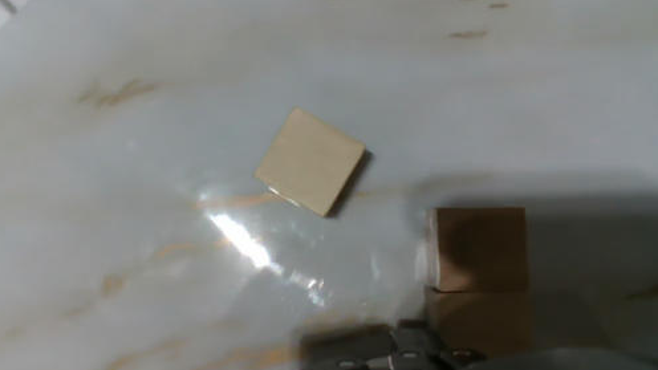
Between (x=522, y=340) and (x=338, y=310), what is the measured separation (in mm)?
69

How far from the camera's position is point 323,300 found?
0.774 ft

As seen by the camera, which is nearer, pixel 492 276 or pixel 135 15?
pixel 492 276

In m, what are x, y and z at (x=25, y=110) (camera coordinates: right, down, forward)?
(-0.123, -0.030, 0.243)

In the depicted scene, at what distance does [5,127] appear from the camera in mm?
242

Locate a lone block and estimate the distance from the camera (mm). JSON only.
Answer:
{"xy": [311, 162], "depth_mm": 211}

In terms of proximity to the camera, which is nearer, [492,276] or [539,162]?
[492,276]

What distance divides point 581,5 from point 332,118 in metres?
0.11

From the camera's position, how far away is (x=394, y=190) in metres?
0.24

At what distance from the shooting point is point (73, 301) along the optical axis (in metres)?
0.24

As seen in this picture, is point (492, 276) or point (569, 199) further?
point (569, 199)

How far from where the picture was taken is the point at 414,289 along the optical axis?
0.774ft

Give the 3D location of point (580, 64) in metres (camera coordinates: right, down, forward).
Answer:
(0.099, -0.047, 0.242)

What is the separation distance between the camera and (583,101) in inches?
9.48

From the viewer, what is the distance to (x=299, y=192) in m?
0.21

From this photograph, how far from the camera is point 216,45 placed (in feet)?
0.80

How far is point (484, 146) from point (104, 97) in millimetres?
154

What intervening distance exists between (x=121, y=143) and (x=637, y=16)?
21.1 cm
